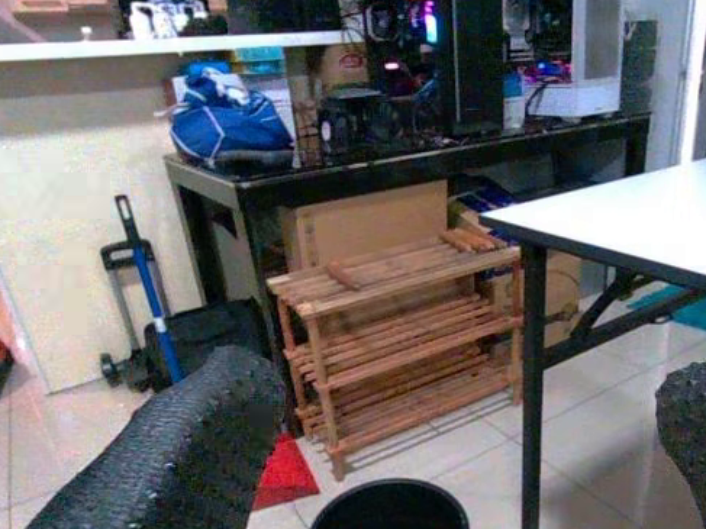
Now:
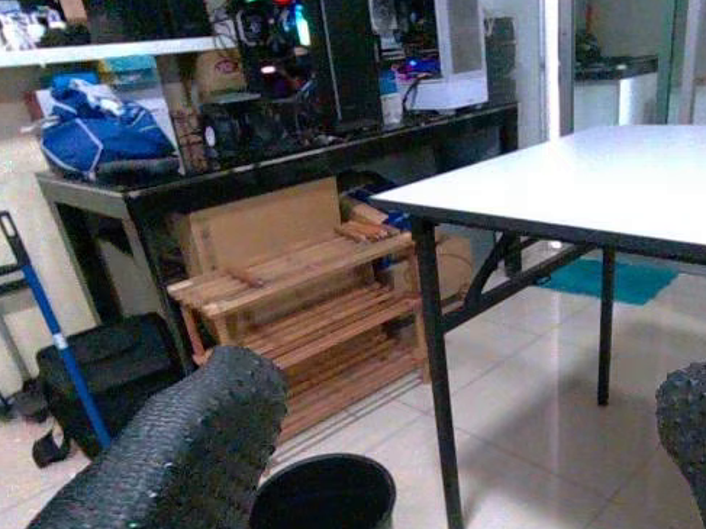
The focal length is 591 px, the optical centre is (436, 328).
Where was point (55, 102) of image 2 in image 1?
[188, 89]
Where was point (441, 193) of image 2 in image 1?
[552, 216]
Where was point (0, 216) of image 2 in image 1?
[118, 199]
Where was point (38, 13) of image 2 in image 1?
[185, 4]
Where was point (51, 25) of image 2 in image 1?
[195, 15]
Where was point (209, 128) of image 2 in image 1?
[326, 122]
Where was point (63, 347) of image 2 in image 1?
[160, 328]
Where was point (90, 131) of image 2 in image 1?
[215, 119]
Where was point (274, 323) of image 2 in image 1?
[367, 326]
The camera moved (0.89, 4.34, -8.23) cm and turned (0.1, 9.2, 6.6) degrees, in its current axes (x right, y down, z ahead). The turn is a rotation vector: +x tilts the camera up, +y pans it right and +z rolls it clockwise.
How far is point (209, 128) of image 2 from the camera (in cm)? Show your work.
Same point in image 1: (326, 122)
Lens distortion: small
Without the rotation = (326, 122) rotated by (-0.1, -9.2, -6.6) degrees = (200, 134)
Shift in x = 200 - 209 = -9 px, too small to triangulate
Depth ≈ 148.7 cm
